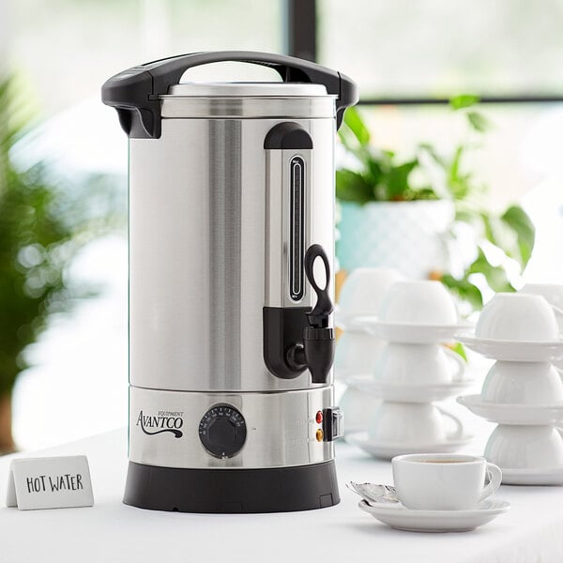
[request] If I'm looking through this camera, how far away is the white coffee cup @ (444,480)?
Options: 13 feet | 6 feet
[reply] 6 feet
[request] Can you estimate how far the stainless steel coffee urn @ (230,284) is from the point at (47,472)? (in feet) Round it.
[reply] 1 foot
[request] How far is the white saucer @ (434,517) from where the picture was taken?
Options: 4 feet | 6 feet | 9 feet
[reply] 6 feet
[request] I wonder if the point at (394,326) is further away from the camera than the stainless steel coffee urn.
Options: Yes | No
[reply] Yes
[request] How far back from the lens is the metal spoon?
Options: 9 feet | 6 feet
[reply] 6 feet
